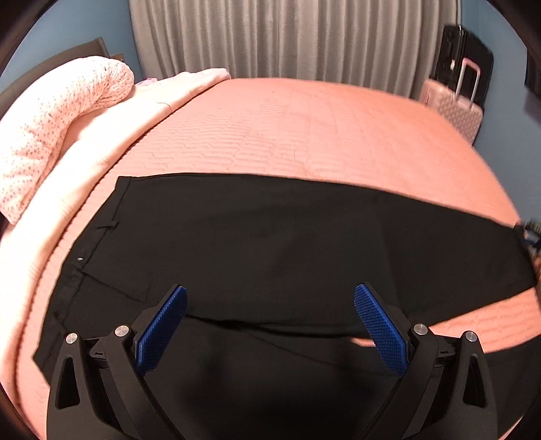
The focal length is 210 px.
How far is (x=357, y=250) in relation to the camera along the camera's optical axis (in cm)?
22.3

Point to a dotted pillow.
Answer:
(57, 111)

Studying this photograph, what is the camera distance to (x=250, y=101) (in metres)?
0.600

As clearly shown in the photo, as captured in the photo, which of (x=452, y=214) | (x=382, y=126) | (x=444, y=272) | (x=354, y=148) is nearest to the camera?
(x=444, y=272)

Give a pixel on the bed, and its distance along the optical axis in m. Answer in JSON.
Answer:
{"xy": [304, 135], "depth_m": 0.441}

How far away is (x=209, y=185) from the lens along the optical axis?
30.6 cm

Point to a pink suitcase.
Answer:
[456,108]

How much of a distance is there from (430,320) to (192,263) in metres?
0.290

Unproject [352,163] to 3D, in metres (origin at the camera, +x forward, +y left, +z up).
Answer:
(0.377, -0.156, 0.131)

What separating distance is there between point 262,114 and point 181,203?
0.385 meters

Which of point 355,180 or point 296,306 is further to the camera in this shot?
point 355,180

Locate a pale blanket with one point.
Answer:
(67,203)

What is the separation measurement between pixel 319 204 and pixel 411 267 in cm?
14.3

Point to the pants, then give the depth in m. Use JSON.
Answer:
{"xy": [270, 244], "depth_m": 0.247}

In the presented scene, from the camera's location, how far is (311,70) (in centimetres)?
112.6

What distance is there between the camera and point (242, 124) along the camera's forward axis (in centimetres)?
48.4

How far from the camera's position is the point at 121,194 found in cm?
31.3

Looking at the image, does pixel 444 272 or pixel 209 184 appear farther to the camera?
pixel 209 184

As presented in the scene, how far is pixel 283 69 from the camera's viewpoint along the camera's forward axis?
115.2cm

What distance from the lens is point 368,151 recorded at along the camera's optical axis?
0.409 metres

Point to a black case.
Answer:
[478,55]

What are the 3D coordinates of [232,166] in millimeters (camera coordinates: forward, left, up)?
(369, 77, 117)

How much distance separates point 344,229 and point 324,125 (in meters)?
0.368
